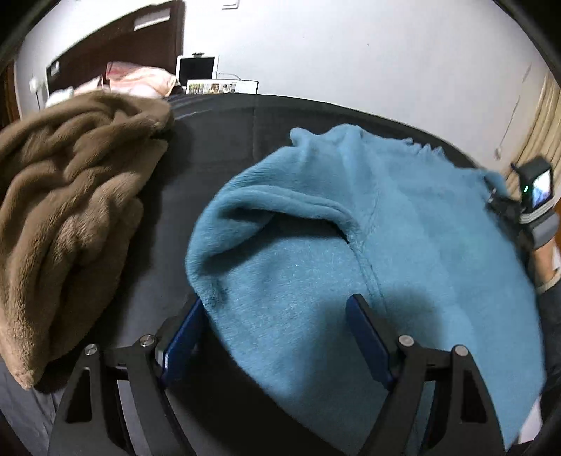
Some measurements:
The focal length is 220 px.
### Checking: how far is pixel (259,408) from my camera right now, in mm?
roughly 85 millimetres

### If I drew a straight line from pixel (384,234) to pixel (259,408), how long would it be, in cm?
roughly 14.6 centimetres

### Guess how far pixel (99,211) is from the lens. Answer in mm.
roughly 92 millimetres

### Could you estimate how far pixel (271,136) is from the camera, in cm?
roughly 25.1 centimetres

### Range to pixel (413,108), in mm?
roughly 732 millimetres

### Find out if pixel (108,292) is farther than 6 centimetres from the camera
yes

